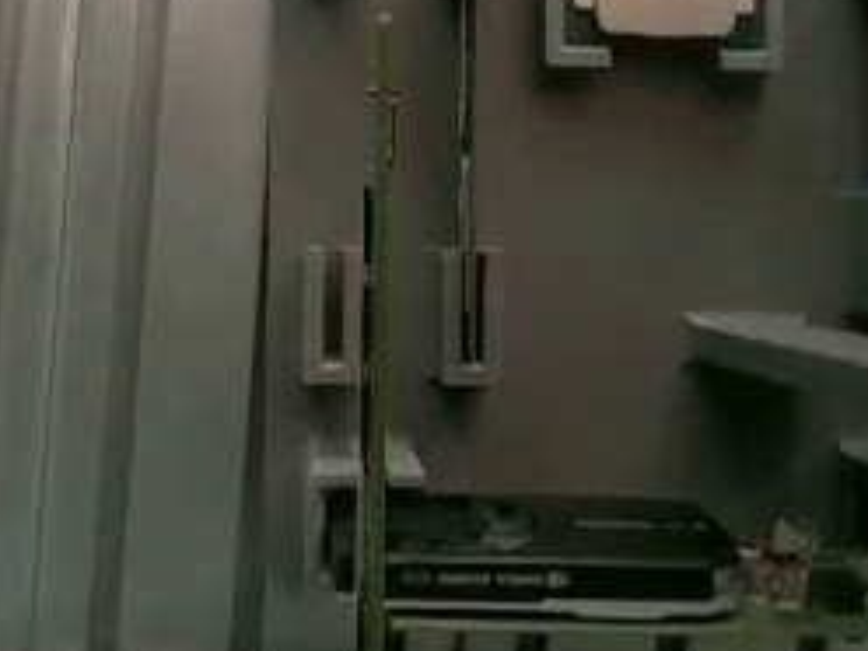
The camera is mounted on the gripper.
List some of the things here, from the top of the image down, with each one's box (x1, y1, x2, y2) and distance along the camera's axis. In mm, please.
gray plastic holder: [301, 245, 364, 388]; 368 mm
gray plastic holder: [430, 245, 504, 388]; 357 mm
gray plastic holder: [301, 434, 427, 588]; 347 mm
black solid state drive: [388, 497, 738, 620]; 307 mm

